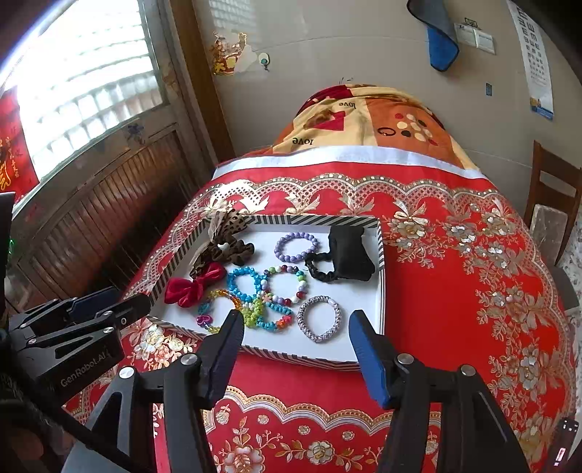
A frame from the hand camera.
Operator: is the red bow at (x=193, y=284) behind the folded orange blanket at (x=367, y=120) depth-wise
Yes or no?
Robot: No.
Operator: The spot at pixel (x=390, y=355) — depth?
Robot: Its depth is about 7.9 centimeters.
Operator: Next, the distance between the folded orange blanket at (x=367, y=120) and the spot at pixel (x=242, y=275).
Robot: Roughly 52.6 centimeters.
